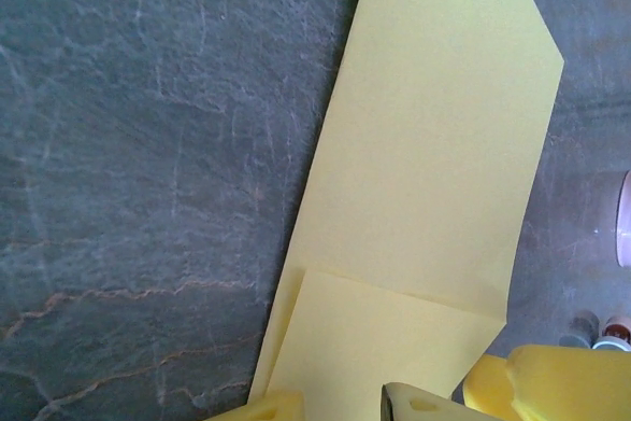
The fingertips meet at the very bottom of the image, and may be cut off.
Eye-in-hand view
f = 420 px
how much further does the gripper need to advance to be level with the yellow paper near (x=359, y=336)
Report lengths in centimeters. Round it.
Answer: 2 centimeters
